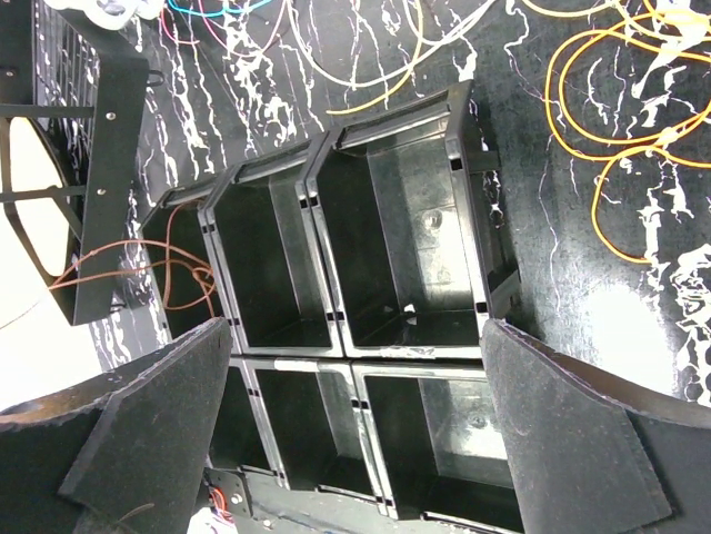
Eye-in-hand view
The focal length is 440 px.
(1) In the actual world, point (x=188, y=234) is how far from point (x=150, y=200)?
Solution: 11.0 centimetres
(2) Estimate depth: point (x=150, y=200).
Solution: 56.7 centimetres
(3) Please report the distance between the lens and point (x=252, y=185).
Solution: 42.1 centimetres
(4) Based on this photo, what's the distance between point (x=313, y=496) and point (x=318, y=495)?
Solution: 0.8 centimetres
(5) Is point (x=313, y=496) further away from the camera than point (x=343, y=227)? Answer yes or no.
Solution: yes
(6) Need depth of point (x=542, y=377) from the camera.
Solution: 9.8 centimetres
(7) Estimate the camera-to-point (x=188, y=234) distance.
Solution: 50.3 centimetres
